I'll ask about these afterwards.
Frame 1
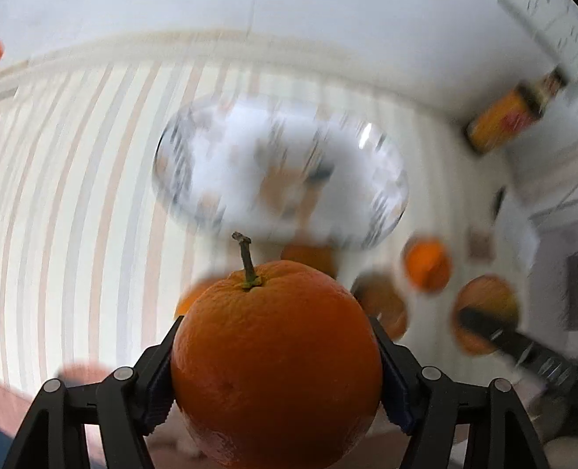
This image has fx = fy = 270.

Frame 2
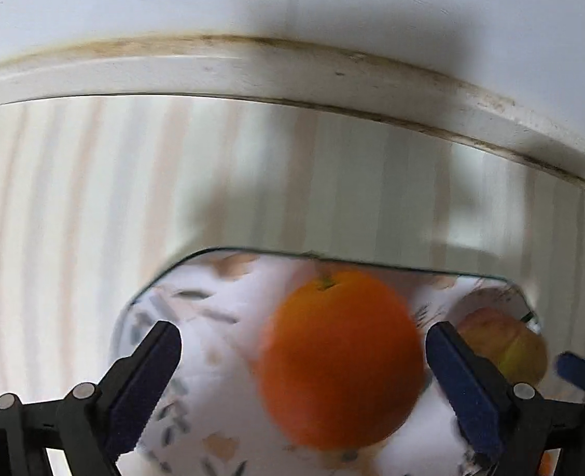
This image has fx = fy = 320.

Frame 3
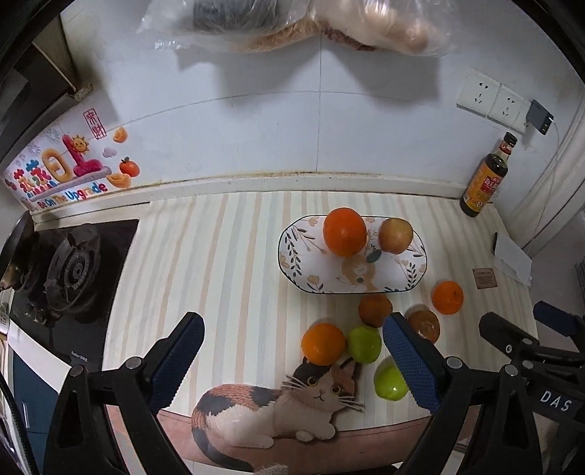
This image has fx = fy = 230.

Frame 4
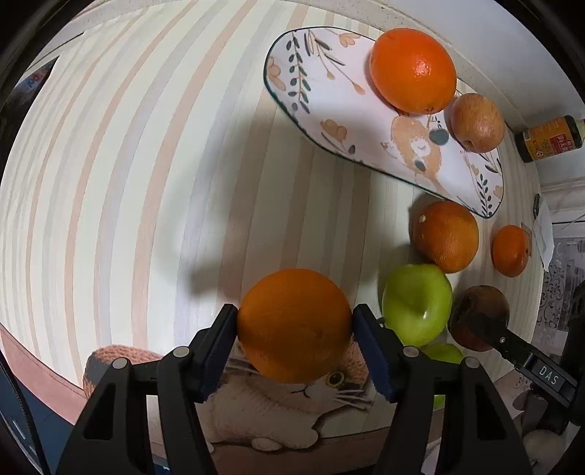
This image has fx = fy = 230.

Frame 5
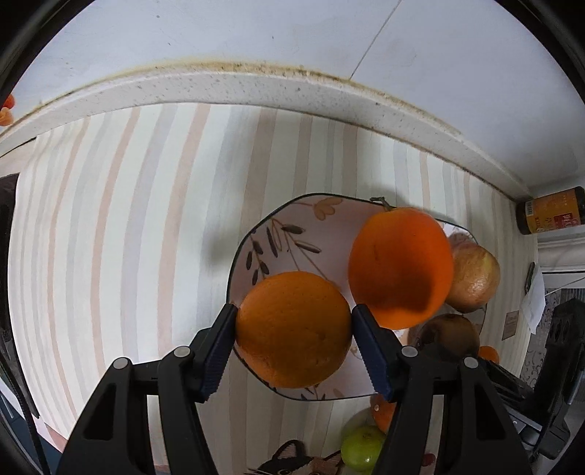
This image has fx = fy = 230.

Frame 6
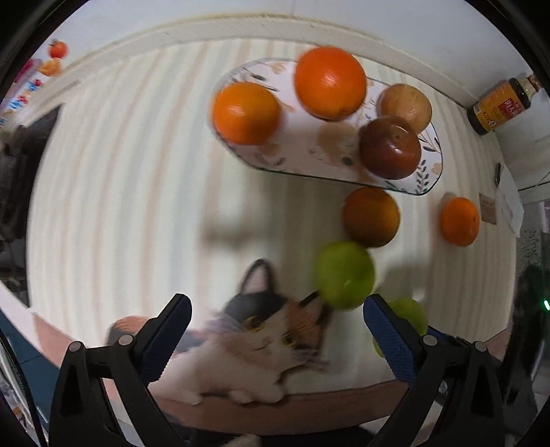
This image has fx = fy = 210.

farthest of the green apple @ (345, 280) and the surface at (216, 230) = the surface at (216, 230)
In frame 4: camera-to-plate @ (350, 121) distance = 151 millimetres
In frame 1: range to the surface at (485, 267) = 369 millimetres
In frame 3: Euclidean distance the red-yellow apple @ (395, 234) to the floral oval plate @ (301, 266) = 175 millimetres
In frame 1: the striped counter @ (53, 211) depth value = 241 millimetres
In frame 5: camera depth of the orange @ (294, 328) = 92 millimetres
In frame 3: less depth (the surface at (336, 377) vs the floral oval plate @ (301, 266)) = the surface at (336, 377)
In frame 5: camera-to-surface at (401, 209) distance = 132 millimetres
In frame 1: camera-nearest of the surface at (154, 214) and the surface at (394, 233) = the surface at (154, 214)
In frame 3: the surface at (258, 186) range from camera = 510 millimetres
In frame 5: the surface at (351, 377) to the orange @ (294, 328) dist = 114 millimetres
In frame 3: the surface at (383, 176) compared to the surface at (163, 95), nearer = the surface at (163, 95)
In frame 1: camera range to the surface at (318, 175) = 317 millimetres
